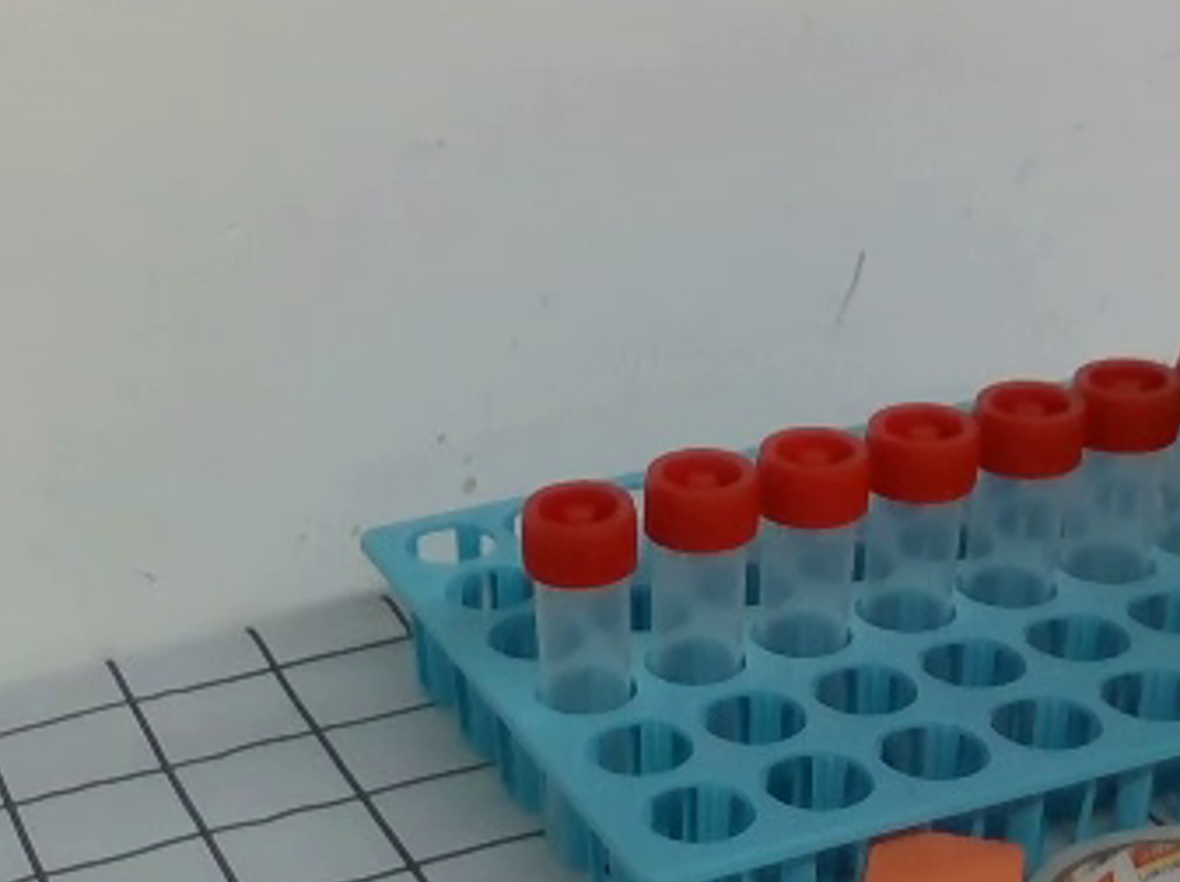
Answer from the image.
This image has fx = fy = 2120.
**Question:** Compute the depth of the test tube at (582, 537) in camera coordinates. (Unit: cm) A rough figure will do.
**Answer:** 52 centimetres

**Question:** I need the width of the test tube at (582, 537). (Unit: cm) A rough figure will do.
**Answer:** 2 centimetres

